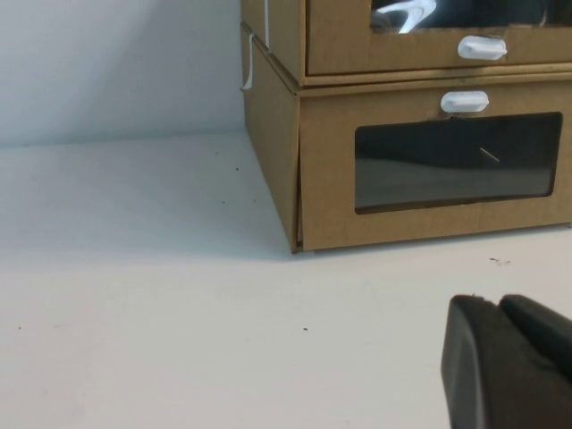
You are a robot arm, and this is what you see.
Along the viewing direction, how far away is point (567, 147)?
About 45.1 centimetres.
Is a white tabletop visible? True or false?
true
Is point (47, 59) out past 200 centimetres from the camera? True or false?
false
